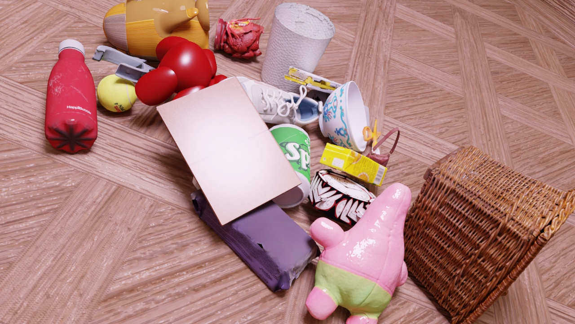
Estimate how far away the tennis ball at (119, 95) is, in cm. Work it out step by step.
Edge pixels: (96, 93), (135, 93)
Actual size ≈ 6.9 cm
Apparent size = 135 - 96 = 39 px
Focal length ≈ 410 px
Distance = focal length · actual size / apparent size = 410 · 6.9 / 39 = 72.5 cm
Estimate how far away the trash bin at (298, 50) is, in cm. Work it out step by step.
Edge pixels: (310, 6), (277, 87)
Actual size ≈ 19.1 cm
Apparent size = √((310 - 277)² + (87 - 6)²) = 87 px
Distance = focal length · actual size / apparent size = 410 · 19.1 / 87 = 90.0 cm
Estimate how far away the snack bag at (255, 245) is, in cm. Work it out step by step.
Edge pixels: (196, 190), (291, 286)
Actual size ≈ 20.8 cm
Apparent size = √((291 - 196)² + (286 - 190)²) = 135 px
Distance = focal length · actual size / apparent size = 410 · 20.8 / 135 = 63.2 cm
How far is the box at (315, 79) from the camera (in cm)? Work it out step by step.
Edge pixels: (287, 73), (334, 90)
Actual size ≈ 10.6 cm
Apparent size = √((334 - 287)² + (90 - 73)²) = 50 px
Distance = focal length · actual size / apparent size = 410 · 10.6 / 50 = 86.9 cm
